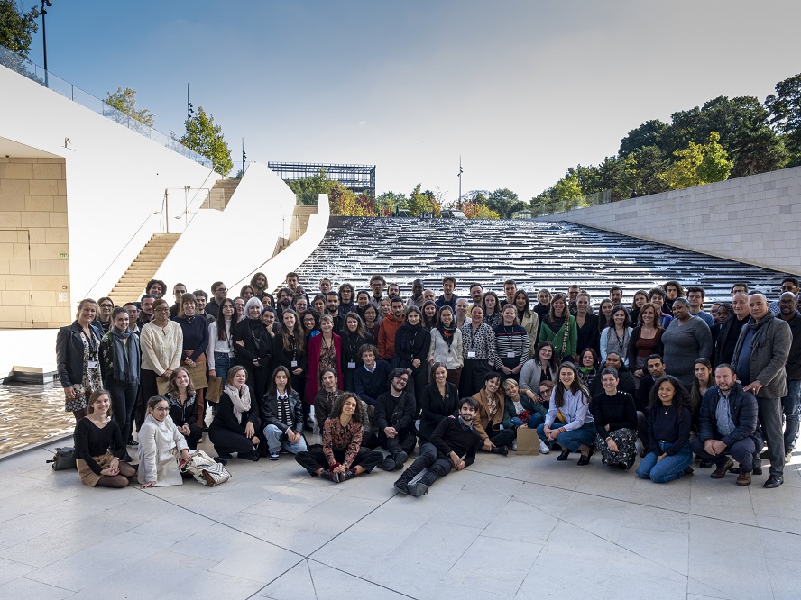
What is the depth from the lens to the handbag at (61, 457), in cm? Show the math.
Opposite edges: (46, 460), (76, 460)
Actual span parallel to the image plane ≈ 25.4 cm
Span in pixels = 76 − 46 = 30 px
Focal length ≈ 590 px
Distance = focal length × actual span / span in pixels = 590 × 25.4 / 30 = 499.5 cm
